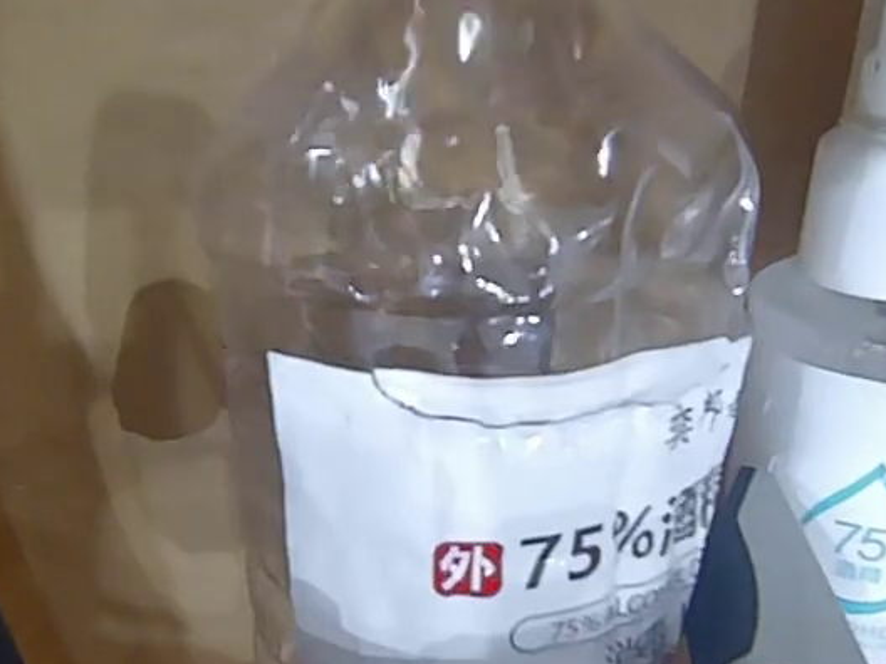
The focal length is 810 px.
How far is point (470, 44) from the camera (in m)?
0.078
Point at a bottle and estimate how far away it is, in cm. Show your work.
Location: (477, 217)
Endpoints: (217, 292), (750, 230)
Size in pixels = sqrt((750 - 217)**2 + (292 - 230)**2) = 537 px
Real size ~ 5.6 cm
Distance from the camera = focal length * real size / size in pixels = 810 * 5.6 / 537 = 8.4 cm
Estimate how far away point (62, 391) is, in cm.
16.0
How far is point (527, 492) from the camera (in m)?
0.082
